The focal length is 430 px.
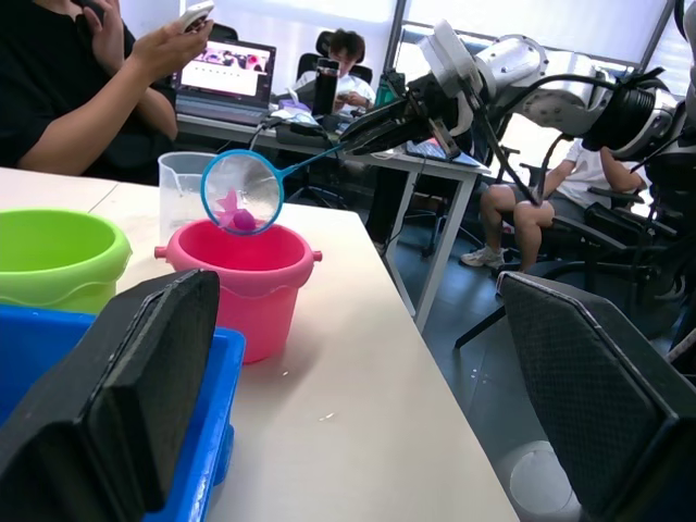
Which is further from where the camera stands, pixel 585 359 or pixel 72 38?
pixel 72 38

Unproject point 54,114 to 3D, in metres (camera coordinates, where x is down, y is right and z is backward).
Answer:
(-0.286, -0.565, -0.842)

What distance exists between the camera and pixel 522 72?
379 millimetres

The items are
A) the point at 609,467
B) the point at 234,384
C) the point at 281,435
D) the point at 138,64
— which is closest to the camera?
the point at 609,467

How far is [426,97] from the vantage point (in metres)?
0.39

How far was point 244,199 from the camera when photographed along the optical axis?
364 mm

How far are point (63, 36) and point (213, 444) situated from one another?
0.97 meters

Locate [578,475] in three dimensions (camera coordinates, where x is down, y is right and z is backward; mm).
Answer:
(36, 39, -70)

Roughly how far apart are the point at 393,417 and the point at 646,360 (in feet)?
1.03

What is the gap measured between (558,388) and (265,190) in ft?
1.03

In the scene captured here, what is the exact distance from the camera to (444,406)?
37.9cm

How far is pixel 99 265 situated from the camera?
301mm

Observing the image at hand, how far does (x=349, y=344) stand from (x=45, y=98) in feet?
2.63

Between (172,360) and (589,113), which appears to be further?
(589,113)

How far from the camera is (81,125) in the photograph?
32.27 inches

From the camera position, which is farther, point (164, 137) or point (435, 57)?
point (164, 137)

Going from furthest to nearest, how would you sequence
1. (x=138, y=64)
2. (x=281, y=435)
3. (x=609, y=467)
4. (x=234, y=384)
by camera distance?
(x=138, y=64), (x=281, y=435), (x=234, y=384), (x=609, y=467)

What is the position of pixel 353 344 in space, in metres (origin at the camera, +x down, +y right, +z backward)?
(0.084, 0.011, -0.433)

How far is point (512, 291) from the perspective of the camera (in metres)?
0.09

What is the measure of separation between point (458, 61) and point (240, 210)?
0.22m

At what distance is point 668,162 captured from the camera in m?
0.40

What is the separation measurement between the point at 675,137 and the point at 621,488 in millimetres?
450

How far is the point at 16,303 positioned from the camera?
27.6 cm
